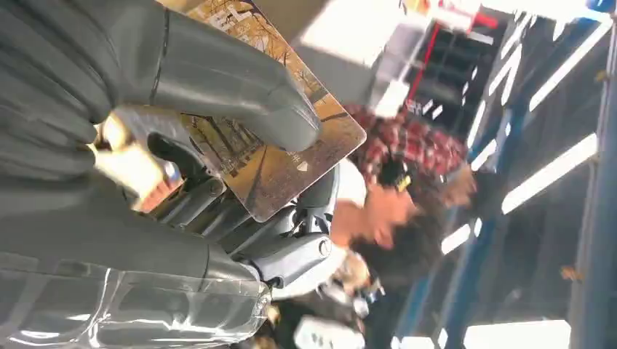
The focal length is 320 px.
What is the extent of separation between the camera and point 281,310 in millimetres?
1997

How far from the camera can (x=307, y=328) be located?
1842mm

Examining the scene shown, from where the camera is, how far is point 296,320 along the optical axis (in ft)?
6.252

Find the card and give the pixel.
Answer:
(292,156)

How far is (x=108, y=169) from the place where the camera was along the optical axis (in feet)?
1.718

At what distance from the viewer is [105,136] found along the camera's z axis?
0.498 m
